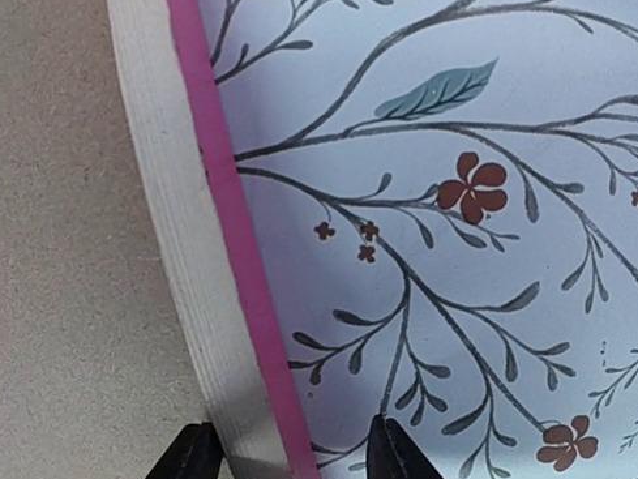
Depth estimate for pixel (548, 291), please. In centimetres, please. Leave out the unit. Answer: 9.6
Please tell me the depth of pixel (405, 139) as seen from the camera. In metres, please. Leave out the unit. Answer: 0.095
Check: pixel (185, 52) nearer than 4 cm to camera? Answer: no
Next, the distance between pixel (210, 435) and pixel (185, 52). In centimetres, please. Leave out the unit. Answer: 8.7
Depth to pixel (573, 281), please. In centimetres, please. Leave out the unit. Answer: 9.4
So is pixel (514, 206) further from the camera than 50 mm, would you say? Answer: yes
